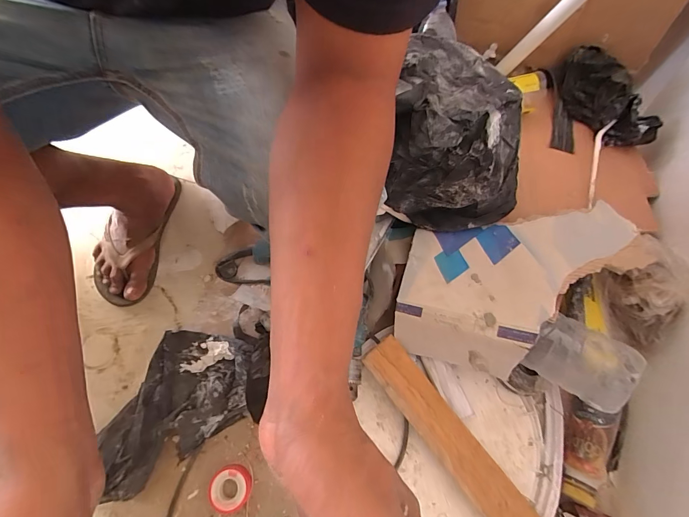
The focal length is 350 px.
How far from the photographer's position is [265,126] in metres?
0.318

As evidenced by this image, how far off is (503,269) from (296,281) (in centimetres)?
36.6

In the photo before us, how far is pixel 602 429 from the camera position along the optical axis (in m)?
0.470

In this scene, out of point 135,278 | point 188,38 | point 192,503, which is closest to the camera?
point 188,38

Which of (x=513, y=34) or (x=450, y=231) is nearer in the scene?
(x=450, y=231)

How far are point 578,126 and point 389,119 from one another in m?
0.552

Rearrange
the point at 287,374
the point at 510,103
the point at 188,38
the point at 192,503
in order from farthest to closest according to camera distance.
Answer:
the point at 192,503 > the point at 510,103 > the point at 188,38 > the point at 287,374

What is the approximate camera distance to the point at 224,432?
0.513m

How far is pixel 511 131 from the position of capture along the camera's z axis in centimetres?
48.9

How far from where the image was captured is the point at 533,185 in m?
0.595

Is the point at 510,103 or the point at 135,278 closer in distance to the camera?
the point at 510,103

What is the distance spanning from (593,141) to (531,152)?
99mm

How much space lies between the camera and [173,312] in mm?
585

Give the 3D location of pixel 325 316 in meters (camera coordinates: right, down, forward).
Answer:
(-0.011, 0.035, 0.210)

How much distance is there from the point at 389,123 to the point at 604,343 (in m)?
0.401

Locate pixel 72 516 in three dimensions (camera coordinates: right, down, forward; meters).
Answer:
(-0.153, 0.145, 0.196)

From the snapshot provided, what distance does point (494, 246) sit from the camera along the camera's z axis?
510 mm

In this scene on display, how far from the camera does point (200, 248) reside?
24.80 inches

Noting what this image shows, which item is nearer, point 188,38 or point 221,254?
point 188,38

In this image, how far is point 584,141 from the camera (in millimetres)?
614

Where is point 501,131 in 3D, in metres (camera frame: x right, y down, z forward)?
(0.207, -0.168, 0.461)

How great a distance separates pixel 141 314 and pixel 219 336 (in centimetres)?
15.0

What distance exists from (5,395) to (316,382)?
0.182 meters
